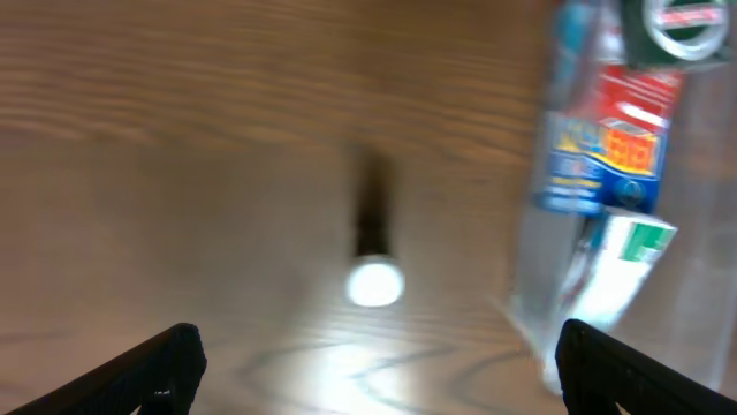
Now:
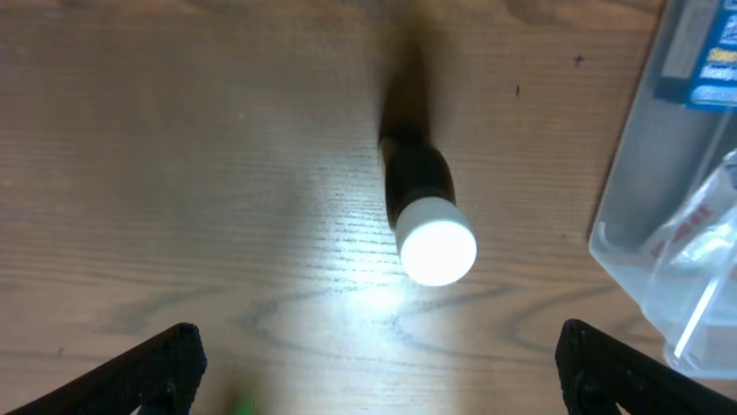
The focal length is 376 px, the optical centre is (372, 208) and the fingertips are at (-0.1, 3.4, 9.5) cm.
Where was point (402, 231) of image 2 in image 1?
[356, 272]
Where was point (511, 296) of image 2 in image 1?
[454, 356]
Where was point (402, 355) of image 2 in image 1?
[367, 407]
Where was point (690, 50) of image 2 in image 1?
[541, 177]
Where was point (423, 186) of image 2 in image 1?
[371, 250]
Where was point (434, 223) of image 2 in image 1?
[372, 265]
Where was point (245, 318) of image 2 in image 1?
[243, 369]
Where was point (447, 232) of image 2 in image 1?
[381, 271]
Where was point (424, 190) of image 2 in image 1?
[371, 252]
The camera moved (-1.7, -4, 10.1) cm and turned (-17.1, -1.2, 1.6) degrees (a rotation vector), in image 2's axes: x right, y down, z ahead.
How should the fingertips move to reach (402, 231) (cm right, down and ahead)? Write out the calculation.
Same point in image 1: (356, 272)
Lens distortion: small
Without the rotation = (356, 272) rotated by (17.1, 1.2, -1.6) degrees = (364, 159)
Parallax in y = 159 − 231 = -72 px
Pixels from centre = 159 − 208 = -49 px
Depth = (focal length × move down − pixels from centre × move ahead) ÷ parallax = (376 × (-4) − (-49) × 10.1) ÷ (-72) = (-1504 − (-494.9)) ÷ (-72) = -1009.1 ÷ (-72) = 14.0 cm
Right of the camera = (x − centre x) × depth ÷ focal length = (402 − 372) × 14.0 ÷ 376 = 1.1 cm
Down from the camera = (y − centre y) × depth ÷ focal length = (231 − 208) × 14.0 ÷ 376 = 0.9 cm
Offset = (right, down, depth) − fingertips = (1.1, 0.9, 14.0) − (-0.1, 3.4, 9.5) = (1.2, -2.5, 4.5) cm
If I closed now, would that point be between the fingertips? no
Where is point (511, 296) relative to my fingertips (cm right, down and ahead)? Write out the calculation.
Same point in image 1: (454, 356)
Lens distortion: small
Without the rotation = (454, 356) rotated by (17.1, 1.2, -1.6) degrees = (459, 235)
Parallax in y = 235 − 296 = -61 px
Pixels from centre = 235 − 208 = 27 px
Depth = (focal length × move down − pixels from centre × move ahead) ÷ parallax = (376 × (-4) − 27 × 10.1) ÷ (-61) = (-1504 − 272.7) ÷ (-61) = -1776.7 ÷ (-61) = 29.1 cm
Right of the camera = (x − centre x) × depth ÷ focal length = (511 − 372) × 29.1 ÷ 376 = 10.8 cm
Down from the camera = (y − centre y) × depth ÷ focal length = (296 − 208) × 29.1 ÷ 376 = 6.8 cm
Offset = (right, down, depth) − fingertips = (10.8, 6.8, 29.1) − (-0.1, 3.4, 9.5) = (10.9, 3.4, 19.6) cm
If I closed now, would that point be between the fingertips? no
